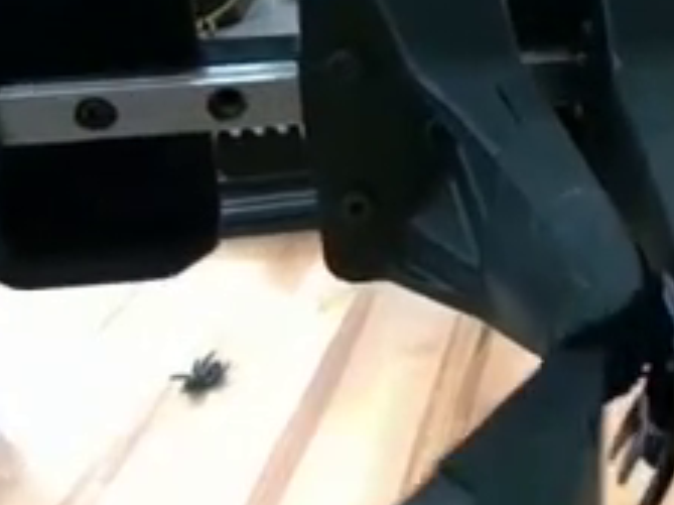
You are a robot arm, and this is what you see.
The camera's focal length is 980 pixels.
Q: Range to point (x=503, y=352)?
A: 50.7 cm.
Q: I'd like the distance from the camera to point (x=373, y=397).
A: 51.2 cm.
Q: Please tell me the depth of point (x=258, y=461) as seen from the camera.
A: 49.7 cm.
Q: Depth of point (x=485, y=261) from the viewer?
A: 13.7 cm.
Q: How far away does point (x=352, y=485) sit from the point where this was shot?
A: 45.8 cm.
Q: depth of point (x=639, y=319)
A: 10.6 cm.
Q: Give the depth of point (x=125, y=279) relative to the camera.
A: 18.4 cm.
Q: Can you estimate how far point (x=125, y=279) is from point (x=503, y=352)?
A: 34.8 cm.
